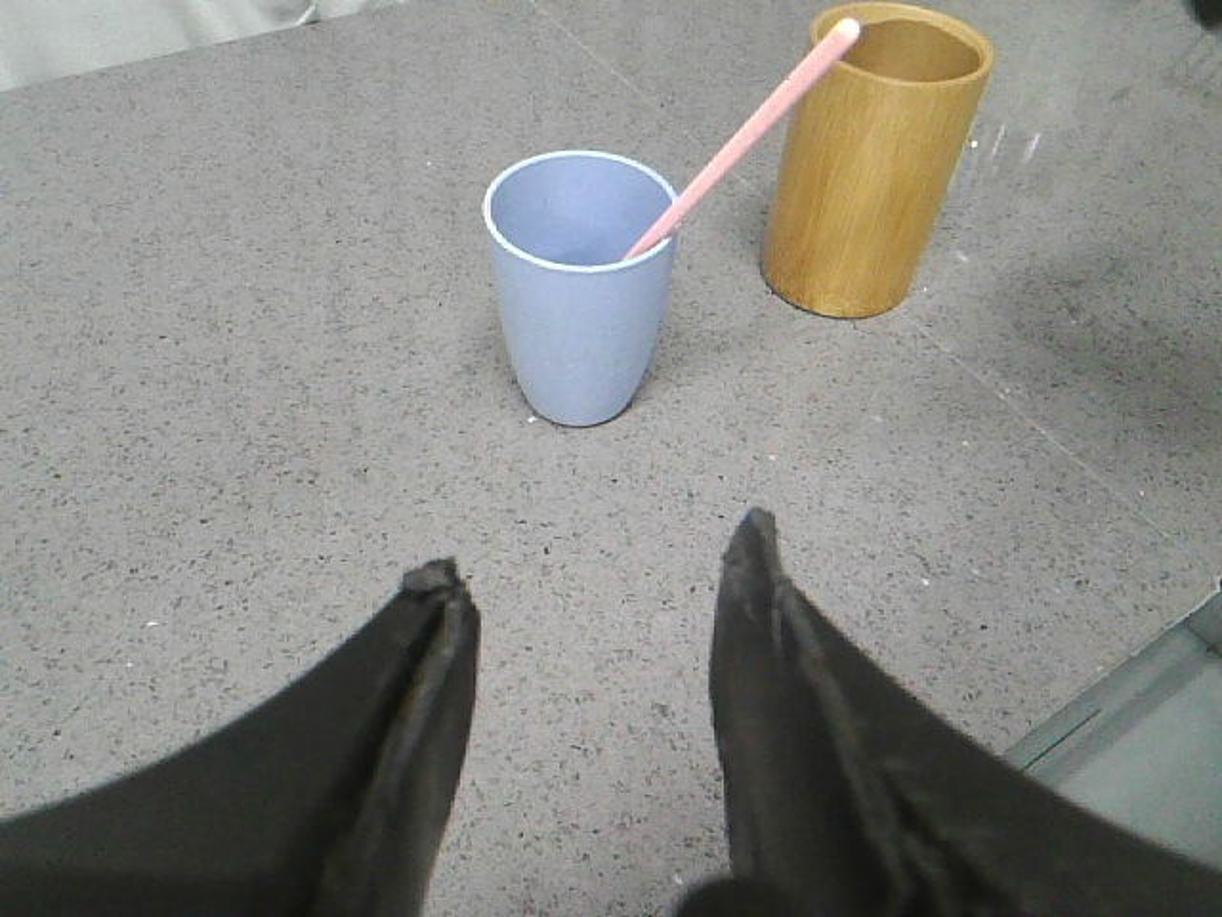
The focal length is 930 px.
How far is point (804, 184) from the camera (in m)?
0.453
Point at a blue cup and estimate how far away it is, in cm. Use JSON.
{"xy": [583, 310], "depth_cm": 36.3}
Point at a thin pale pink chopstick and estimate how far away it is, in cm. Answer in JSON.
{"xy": [745, 132], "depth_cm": 30.4}
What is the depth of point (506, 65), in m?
0.656
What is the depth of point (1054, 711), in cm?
35.1
